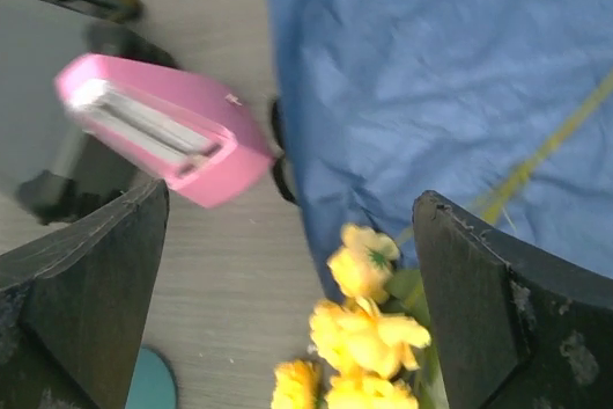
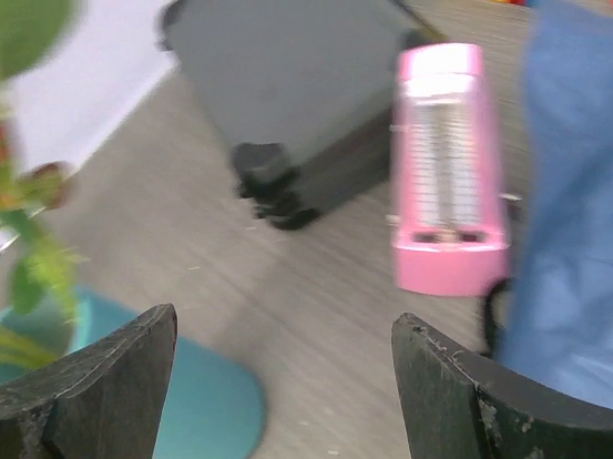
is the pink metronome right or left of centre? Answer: right
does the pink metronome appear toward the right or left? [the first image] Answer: left
